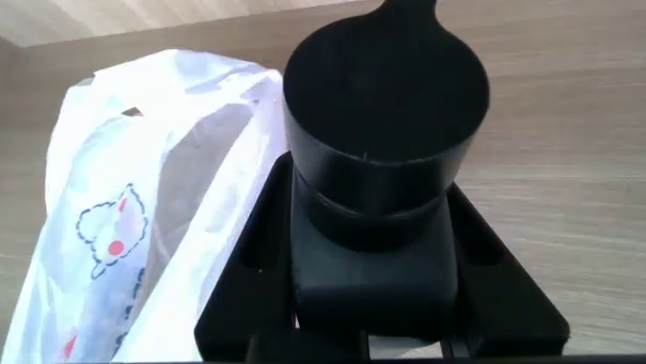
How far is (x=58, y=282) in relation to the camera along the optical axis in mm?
313

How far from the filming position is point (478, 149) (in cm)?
32.8

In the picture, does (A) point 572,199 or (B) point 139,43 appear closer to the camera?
(A) point 572,199

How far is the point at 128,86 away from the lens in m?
0.294

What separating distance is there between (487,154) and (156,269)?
34.7cm

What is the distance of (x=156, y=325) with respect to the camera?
28.3cm

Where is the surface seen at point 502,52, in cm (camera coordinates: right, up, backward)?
(17.9, 12.9, -34.3)

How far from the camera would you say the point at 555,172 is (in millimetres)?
303

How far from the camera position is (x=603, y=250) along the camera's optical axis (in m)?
0.278

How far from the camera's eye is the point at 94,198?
333mm

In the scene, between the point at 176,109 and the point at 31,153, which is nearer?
the point at 176,109

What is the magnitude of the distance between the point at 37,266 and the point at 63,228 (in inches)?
1.42

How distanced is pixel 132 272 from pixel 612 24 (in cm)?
52.6

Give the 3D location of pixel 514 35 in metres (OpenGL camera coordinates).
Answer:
(0.191, 0.146, -0.343)

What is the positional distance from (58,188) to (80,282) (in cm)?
9.1

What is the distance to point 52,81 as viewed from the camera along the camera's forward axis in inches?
20.95

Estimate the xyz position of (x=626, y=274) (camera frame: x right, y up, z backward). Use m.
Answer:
(0.238, -0.073, -0.270)

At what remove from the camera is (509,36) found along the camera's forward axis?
344 millimetres

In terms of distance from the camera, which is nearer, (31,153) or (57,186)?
(57,186)

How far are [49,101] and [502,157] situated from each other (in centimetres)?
62.0

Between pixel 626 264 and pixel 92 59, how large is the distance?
2.234 ft
